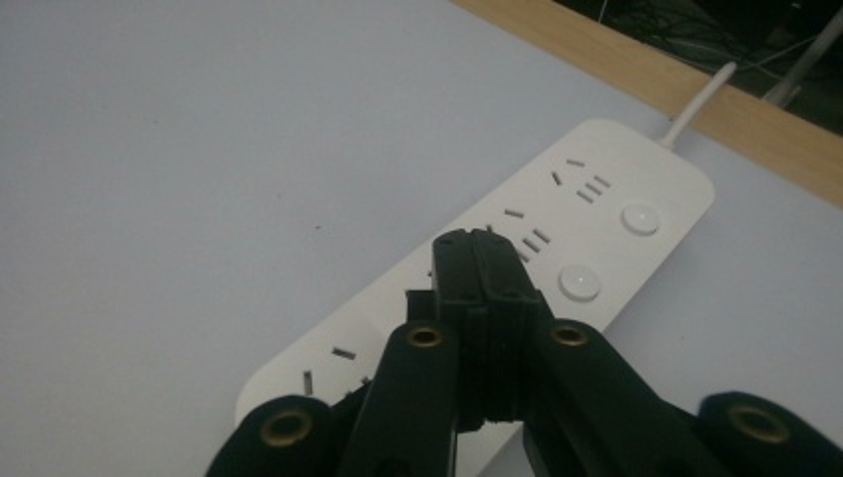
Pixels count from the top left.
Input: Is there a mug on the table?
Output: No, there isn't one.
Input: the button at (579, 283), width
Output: around 0.014 m
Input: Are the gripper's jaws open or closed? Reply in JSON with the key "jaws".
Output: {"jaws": "closed"}
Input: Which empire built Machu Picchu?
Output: The Inca Empire
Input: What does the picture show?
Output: A black robot gripper is held over a white power strip lying on a pale tabletop with a wood-coloured edge.
